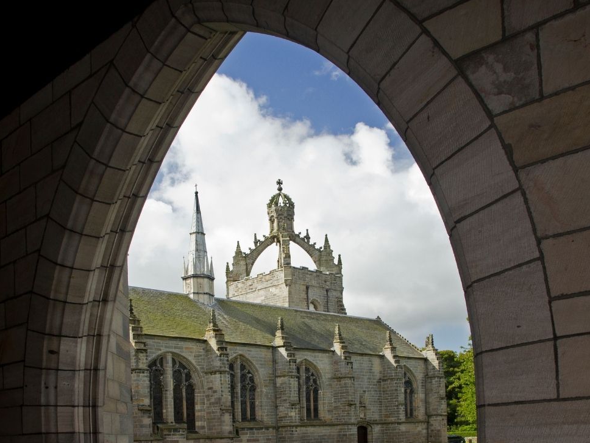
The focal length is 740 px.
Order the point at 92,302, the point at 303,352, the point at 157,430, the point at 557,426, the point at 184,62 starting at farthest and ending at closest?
the point at 303,352 → the point at 157,430 → the point at 92,302 → the point at 184,62 → the point at 557,426

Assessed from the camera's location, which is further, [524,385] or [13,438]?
[13,438]

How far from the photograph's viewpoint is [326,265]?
49110 mm

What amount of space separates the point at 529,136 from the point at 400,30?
23.3 inches

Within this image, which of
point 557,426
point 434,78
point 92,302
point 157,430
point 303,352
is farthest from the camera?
point 303,352

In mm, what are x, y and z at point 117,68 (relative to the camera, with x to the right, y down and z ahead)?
(-893, -773, 3803)

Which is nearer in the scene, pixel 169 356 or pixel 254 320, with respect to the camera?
pixel 169 356

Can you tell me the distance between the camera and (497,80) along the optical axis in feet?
7.06

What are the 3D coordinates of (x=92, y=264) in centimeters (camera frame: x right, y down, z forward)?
(-116, 25, 428)

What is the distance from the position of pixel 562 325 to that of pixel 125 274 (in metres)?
4.11

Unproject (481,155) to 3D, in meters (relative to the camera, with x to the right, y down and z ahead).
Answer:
(0.55, -0.19, 2.17)

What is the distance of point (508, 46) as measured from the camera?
2.14 m

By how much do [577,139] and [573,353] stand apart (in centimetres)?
57

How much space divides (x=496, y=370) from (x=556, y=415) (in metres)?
0.21

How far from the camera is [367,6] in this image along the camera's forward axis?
8.20 feet

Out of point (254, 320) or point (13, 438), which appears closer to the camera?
point (13, 438)

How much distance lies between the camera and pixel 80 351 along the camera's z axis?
14.2 ft

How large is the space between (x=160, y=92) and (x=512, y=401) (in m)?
2.47

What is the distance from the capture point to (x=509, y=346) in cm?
208

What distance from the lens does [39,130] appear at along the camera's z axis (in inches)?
174

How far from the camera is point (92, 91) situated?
399 centimetres

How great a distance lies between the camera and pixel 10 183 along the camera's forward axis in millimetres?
4637

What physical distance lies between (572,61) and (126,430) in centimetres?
444
